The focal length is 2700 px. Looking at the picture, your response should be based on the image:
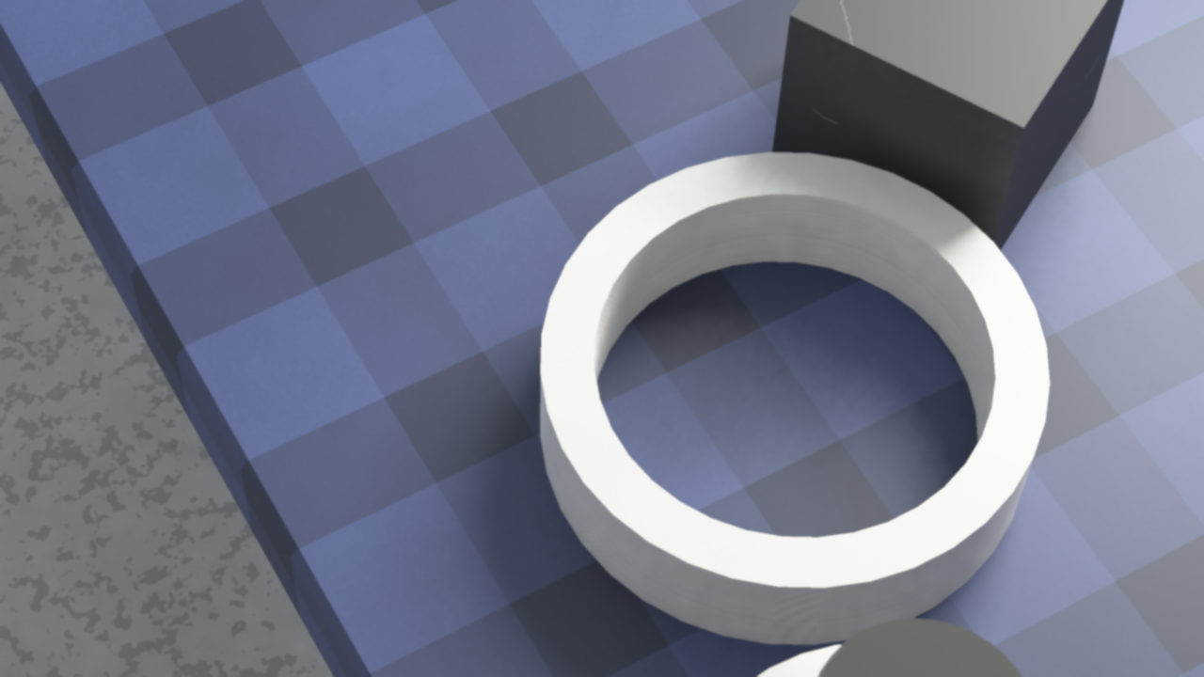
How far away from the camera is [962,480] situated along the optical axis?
1.626ft

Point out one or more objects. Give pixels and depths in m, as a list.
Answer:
- block [946,92]: 0.510 m

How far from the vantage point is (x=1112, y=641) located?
506 millimetres

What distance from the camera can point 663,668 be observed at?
50.1cm

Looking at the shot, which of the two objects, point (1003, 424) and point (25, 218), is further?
point (25, 218)

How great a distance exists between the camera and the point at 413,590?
508 millimetres

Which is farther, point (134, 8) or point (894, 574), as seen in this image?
point (134, 8)

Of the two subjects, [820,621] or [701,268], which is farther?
[701,268]

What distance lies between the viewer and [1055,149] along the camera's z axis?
0.554 metres

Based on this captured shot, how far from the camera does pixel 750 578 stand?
0.484 metres

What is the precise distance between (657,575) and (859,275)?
8.7 centimetres

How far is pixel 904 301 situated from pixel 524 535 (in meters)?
0.093

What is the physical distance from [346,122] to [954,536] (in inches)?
6.36

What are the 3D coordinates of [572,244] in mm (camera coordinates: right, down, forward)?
(-6, -19, 550)

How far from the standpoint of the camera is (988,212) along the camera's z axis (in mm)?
532

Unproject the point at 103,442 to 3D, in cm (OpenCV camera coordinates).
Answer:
(-28.0, 5.8, 151.3)

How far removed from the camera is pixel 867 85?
52.2cm

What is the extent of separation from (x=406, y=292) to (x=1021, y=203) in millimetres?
126
